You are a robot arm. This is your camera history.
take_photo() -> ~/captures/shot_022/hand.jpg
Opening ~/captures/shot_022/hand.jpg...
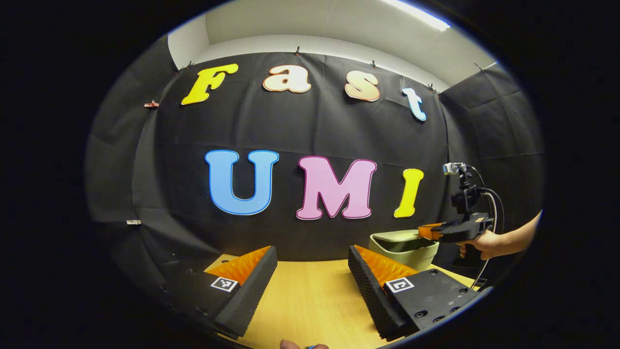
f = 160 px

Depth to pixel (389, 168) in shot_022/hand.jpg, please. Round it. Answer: 68 centimeters
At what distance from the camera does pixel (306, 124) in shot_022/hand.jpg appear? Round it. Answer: 62 centimeters
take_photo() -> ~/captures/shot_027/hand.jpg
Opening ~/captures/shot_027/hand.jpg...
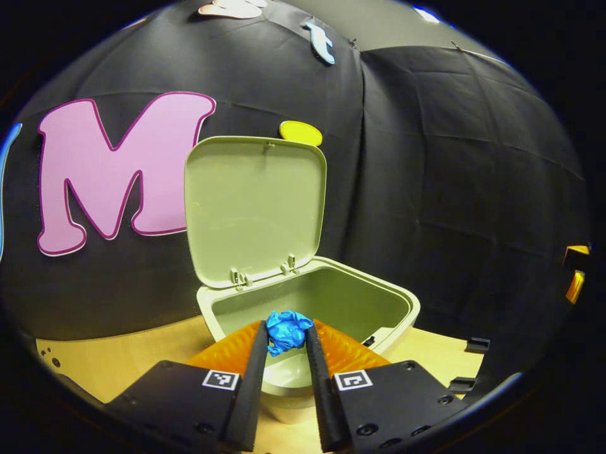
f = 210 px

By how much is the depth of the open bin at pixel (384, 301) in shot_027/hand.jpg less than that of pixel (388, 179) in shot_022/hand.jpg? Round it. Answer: 45 centimeters
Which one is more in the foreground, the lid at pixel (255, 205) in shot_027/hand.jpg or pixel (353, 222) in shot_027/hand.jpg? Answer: The lid at pixel (255, 205) in shot_027/hand.jpg
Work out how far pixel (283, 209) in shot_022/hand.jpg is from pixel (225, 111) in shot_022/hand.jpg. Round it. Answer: 57 centimeters
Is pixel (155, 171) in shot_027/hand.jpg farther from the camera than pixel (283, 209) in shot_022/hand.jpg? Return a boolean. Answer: False
